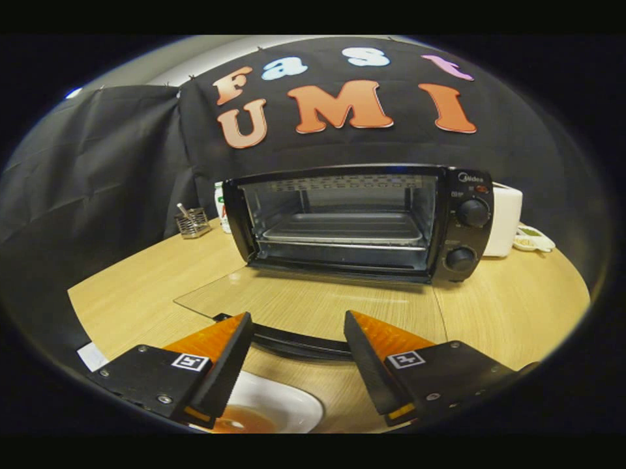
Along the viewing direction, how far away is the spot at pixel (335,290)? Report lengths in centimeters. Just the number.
24.5
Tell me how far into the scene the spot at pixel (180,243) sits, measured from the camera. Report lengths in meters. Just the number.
0.510
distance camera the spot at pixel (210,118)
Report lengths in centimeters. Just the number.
68.2
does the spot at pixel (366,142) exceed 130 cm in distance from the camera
No
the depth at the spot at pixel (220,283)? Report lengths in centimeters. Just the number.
28.0
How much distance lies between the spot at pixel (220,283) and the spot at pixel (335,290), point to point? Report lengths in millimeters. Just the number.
163
